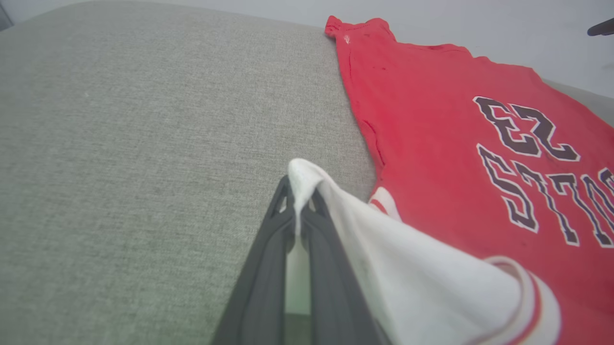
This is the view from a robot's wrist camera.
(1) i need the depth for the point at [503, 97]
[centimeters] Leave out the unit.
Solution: 26.3
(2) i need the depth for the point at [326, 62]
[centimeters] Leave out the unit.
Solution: 25.0
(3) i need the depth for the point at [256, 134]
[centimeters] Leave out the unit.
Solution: 16.4
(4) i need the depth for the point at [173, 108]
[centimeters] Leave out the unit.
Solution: 17.0
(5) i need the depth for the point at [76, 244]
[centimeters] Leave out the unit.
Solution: 10.9
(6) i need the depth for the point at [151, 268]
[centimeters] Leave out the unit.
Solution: 10.9
